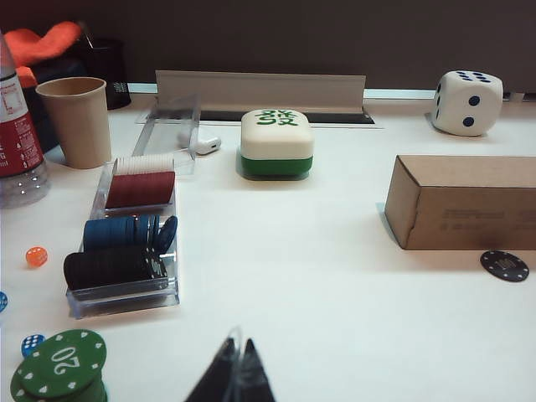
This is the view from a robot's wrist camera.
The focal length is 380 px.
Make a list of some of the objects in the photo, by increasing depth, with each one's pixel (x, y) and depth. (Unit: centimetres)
1. green poker chip: [67, 363], 19.4 cm
2. blue die: [30, 342], 25.1 cm
3. clear plastic chip tray: [145, 294], 27.8 cm
4. blue die: [3, 299], 28.2 cm
5. orange die: [36, 256], 31.6 cm
6. brown cardboard box: [433, 202], 32.8 cm
7. black poker chip: [507, 266], 33.7 cm
8. red poker chip: [156, 188], 37.0 cm
9. plastic bottle: [23, 176], 38.4 cm
10. brown paper cup: [76, 107], 42.5 cm
11. white earbud: [203, 146], 50.3 cm
12. large white die: [466, 103], 56.7 cm

